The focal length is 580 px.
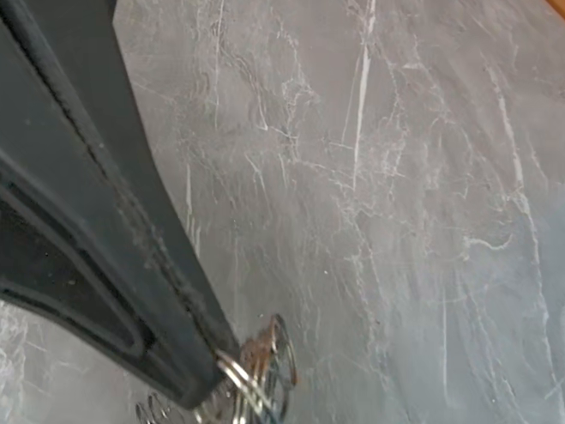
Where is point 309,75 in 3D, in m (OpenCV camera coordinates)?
(0.016, -0.096, 0.436)

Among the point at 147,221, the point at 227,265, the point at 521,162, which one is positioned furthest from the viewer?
the point at 521,162

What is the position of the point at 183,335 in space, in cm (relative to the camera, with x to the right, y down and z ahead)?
(-1.7, 1.8, 9.4)

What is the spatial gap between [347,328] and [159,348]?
264 millimetres

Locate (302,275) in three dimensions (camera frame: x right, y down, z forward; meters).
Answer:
(0.008, 0.034, 0.357)

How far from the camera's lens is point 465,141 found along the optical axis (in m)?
0.467

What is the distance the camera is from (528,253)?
0.438 meters

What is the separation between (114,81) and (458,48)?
46.8cm

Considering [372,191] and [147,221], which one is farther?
[372,191]

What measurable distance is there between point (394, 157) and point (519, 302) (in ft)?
0.383

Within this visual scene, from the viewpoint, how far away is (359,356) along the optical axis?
34.9cm

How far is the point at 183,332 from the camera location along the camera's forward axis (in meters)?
0.094

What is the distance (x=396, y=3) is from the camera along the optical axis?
51.6 centimetres

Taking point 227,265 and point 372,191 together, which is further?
point 372,191

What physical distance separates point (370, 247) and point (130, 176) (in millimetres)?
304

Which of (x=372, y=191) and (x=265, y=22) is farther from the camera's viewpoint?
(x=265, y=22)

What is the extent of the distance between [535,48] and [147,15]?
35.3 cm

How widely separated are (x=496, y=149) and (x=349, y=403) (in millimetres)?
237

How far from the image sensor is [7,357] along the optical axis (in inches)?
10.57

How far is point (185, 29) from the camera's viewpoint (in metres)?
0.409

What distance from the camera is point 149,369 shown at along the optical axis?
0.340 ft

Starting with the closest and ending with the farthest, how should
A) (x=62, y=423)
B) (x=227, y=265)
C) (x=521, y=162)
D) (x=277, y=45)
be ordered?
1. (x=62, y=423)
2. (x=227, y=265)
3. (x=277, y=45)
4. (x=521, y=162)

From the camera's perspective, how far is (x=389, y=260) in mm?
388
